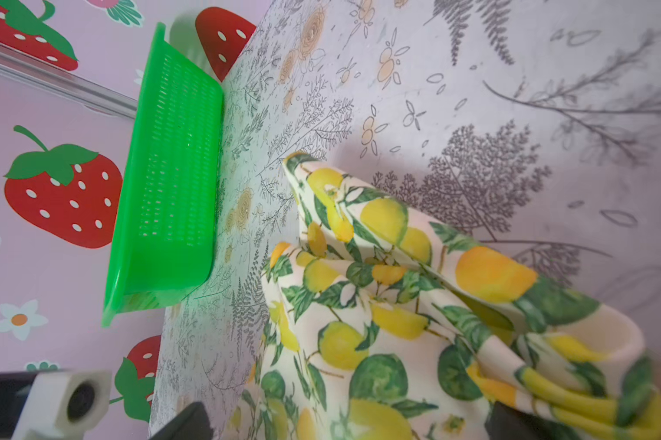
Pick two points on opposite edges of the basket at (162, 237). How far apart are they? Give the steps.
Physical size ≈ 10.6 cm
Edges: (125, 173), (216, 186)
Size in pixels = √((216 - 125)² + (186 - 173)²) = 92 px
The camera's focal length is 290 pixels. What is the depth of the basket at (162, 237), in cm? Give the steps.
Distance from the camera = focal length × physical size / size in pixels = 290 × 10.6 / 92 = 33.4 cm
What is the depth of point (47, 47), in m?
0.496
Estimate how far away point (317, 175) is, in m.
0.154
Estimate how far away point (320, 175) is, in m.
0.153
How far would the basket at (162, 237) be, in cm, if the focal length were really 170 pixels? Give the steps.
Distance from the camera = focal length × physical size / size in pixels = 170 × 10.6 / 92 = 19.6 cm
